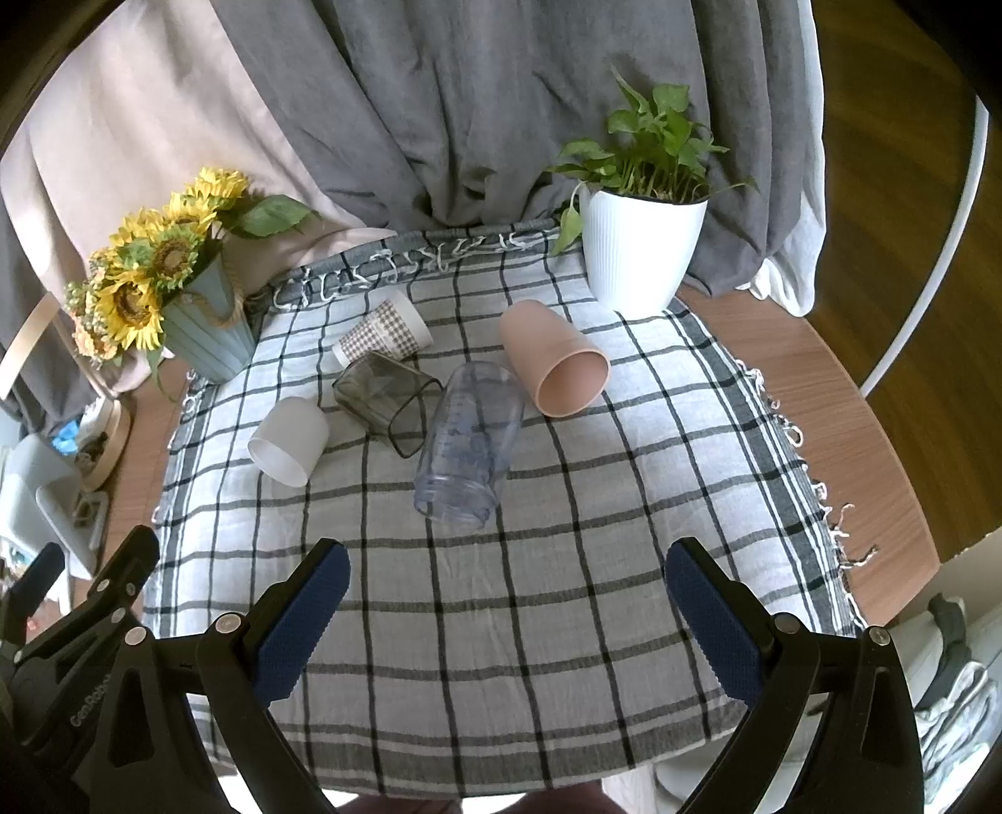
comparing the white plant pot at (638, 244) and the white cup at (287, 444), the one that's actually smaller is the white cup.
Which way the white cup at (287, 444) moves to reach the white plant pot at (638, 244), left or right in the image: right.
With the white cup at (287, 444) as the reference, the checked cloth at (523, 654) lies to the right in the picture.
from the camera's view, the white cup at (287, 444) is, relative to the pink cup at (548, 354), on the left.
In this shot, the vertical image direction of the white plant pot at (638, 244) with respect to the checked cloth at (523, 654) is up.
